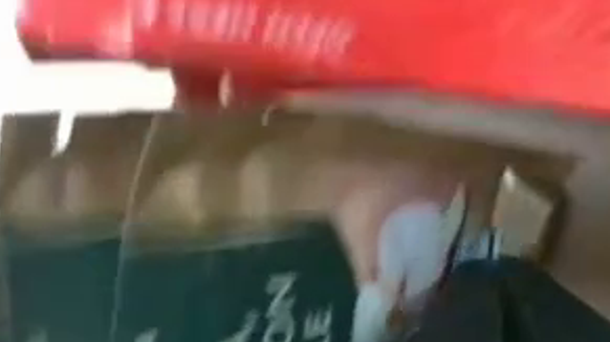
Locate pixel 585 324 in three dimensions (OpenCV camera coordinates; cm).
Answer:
(3.2, 1.8, 7.5)

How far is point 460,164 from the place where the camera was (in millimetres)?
100

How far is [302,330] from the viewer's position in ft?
0.344

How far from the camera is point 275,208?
0.104 m

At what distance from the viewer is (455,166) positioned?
10.0 centimetres

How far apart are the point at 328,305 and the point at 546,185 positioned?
0.038 metres

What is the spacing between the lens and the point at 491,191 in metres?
0.101

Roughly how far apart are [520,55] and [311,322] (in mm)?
52

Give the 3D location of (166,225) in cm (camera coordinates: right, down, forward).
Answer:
(-2.0, 0.8, 10.7)

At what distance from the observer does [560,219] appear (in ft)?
0.325

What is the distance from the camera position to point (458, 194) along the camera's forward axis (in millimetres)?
102

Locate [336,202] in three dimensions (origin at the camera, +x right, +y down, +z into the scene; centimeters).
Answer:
(0.5, 0.5, 10.3)

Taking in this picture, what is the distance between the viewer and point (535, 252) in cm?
10.2

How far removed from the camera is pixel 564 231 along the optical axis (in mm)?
99

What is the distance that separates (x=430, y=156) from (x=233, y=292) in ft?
0.117
